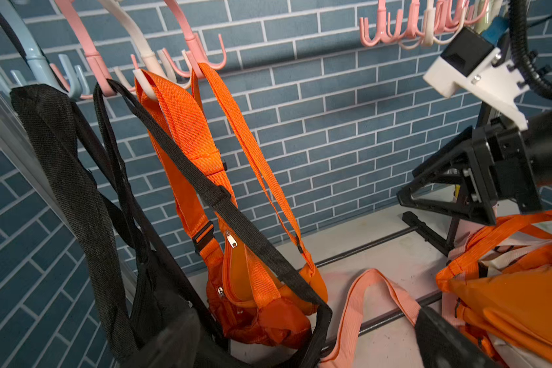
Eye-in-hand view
1. offset fingertips→the white hook at pixel column 149, row 61, gripper frame, all three axes
(Unit: centimetres) Reply in plain English.
Estimate: 17.6 centimeters to the left, 9.2 centimeters up and 21.6 centimeters forward.
2. how far left-right is the orange bag at pixel column 259, row 301 relative to the hand
(Unit: centimetres) Reply in plain English.
About 7.0 centimeters to the left.
3. How far ahead of the fingertips is the orange bag at pixel column 259, row 301, measured along the gripper's pointing direction? (Unit: centimetres) Reply in plain English.
About 15.4 centimeters, forward only.
